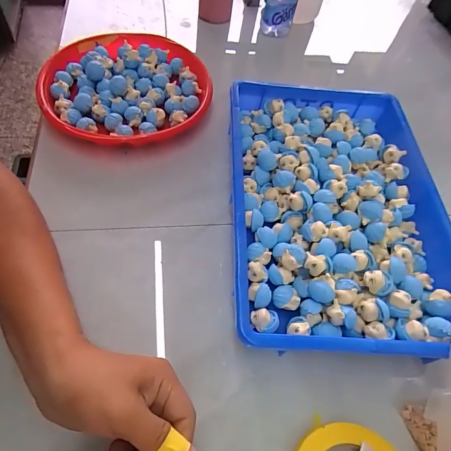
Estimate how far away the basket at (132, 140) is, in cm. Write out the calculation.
Edges: (35, 89), (212, 89)
Actual size ~ 27.7 cm
Size in the image = 212 - 35 = 177 px
Focal length ~ 340 px
Depth = focal length * actual size / size in the image = 340 * 27.7 / 177 = 53.2 cm
